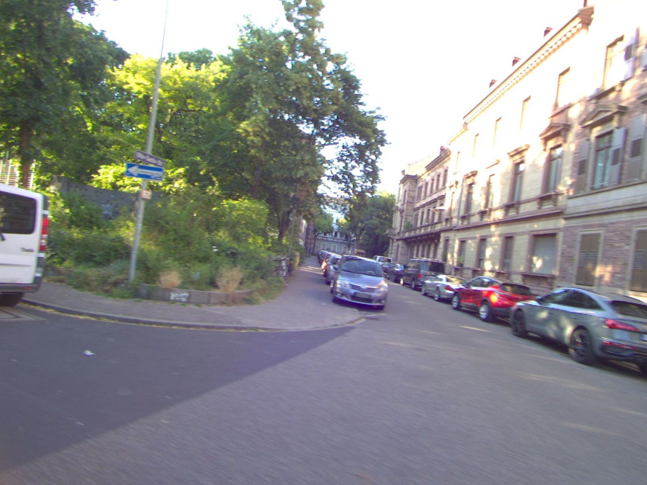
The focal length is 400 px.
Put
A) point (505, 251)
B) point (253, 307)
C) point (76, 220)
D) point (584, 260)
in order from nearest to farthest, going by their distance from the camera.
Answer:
point (253, 307)
point (76, 220)
point (584, 260)
point (505, 251)

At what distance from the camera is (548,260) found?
60.8 feet

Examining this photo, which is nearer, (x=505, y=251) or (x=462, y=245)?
(x=505, y=251)

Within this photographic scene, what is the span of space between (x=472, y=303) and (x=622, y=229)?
5.91 m

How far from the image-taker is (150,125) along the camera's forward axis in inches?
359

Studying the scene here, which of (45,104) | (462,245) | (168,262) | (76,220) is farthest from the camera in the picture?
(462,245)

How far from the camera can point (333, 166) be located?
23398mm

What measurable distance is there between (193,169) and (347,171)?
385 inches

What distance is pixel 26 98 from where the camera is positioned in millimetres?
13229

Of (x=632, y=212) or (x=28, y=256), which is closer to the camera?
(x=28, y=256)

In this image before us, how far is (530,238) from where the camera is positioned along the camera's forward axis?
1997 centimetres

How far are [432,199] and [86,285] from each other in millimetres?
37324

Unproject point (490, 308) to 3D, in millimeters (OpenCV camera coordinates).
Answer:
(5876, 2236, 13691)

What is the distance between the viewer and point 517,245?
21.2m

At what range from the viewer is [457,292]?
661 inches

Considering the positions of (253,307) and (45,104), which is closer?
(253,307)

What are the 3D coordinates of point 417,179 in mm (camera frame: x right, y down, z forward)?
(12092, -7760, 50938)

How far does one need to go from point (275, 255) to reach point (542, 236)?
13.2m

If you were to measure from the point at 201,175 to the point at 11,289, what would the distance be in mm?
12462

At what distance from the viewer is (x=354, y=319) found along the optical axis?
1025 cm

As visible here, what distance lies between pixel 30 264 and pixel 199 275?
3343 mm

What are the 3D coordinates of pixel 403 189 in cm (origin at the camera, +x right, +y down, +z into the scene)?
(1101, -695, 5440)

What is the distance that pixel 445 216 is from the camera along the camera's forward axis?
3408 centimetres
